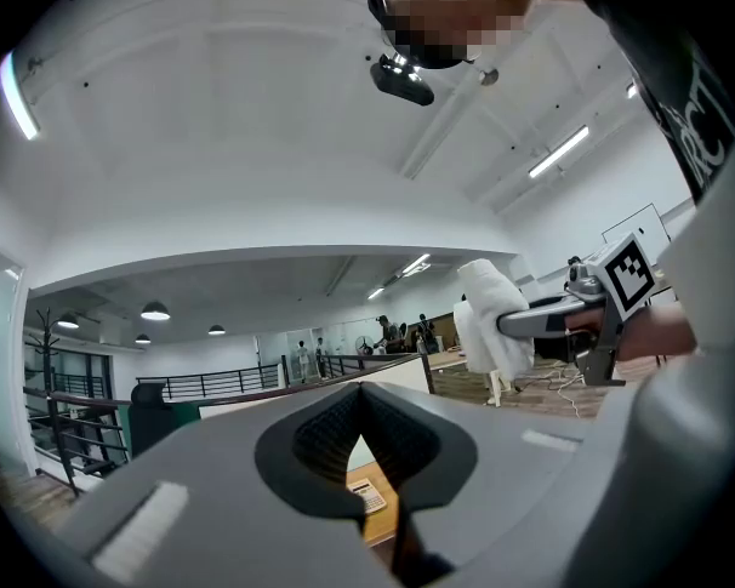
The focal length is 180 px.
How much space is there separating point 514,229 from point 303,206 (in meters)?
4.629

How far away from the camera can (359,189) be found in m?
2.083

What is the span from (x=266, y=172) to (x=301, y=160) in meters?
0.492

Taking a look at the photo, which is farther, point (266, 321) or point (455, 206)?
point (266, 321)

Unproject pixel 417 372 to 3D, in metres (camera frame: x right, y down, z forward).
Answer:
(0.447, 0.699, 1.519)

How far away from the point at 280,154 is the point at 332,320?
5325 mm

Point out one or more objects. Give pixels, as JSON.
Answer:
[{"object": "cloth", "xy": [488, 321]}]

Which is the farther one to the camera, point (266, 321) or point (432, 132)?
point (266, 321)

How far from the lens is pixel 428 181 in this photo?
281.9cm

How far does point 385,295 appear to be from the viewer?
259.26 inches

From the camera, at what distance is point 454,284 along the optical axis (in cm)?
520.5

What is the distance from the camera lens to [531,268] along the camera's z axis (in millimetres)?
3382

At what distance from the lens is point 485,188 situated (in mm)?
3082

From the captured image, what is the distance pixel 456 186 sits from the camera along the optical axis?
10.431 ft

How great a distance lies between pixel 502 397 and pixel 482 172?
3988mm

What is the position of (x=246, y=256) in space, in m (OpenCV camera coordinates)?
(-1.076, -0.339, 1.446)

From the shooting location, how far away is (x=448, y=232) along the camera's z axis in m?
2.498

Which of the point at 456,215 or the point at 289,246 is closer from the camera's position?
the point at 289,246
